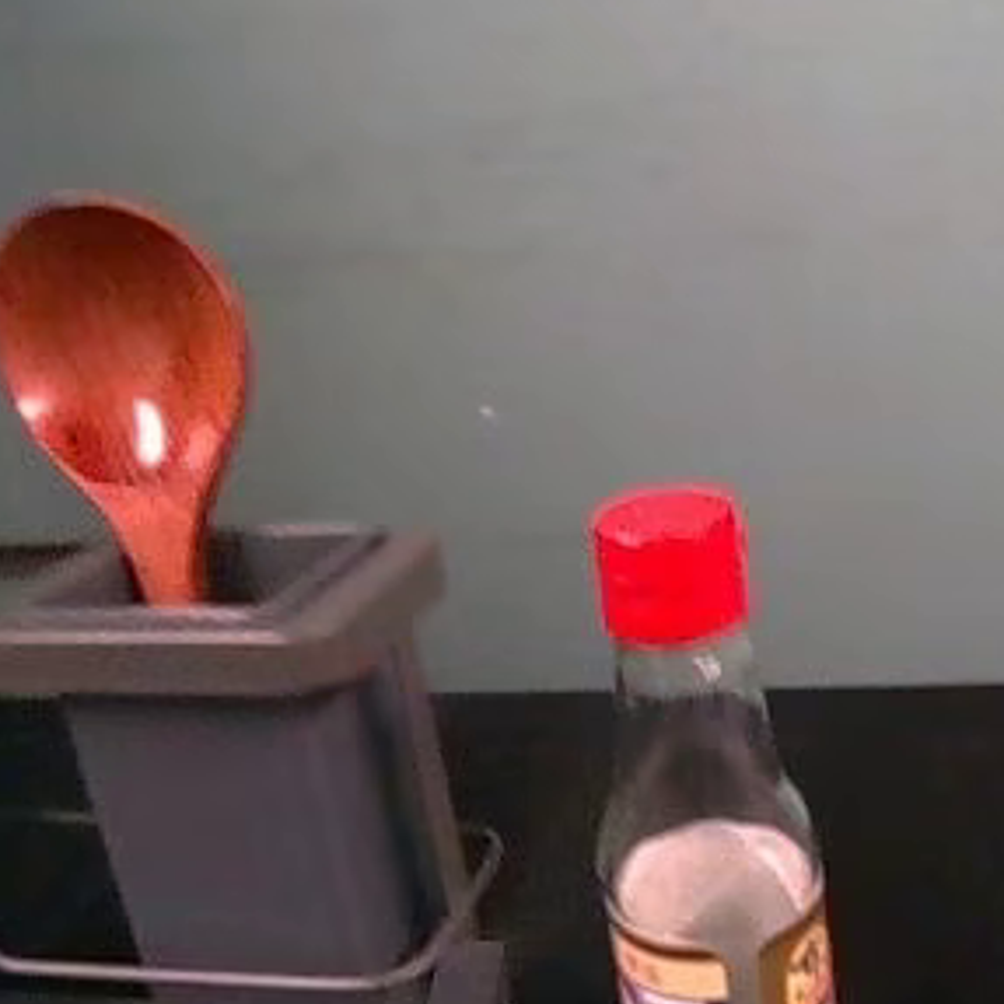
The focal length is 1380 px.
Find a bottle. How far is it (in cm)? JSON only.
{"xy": [725, 928], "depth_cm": 27.4}
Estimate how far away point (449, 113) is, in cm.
81.2
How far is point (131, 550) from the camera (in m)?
0.308
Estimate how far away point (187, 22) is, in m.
0.820
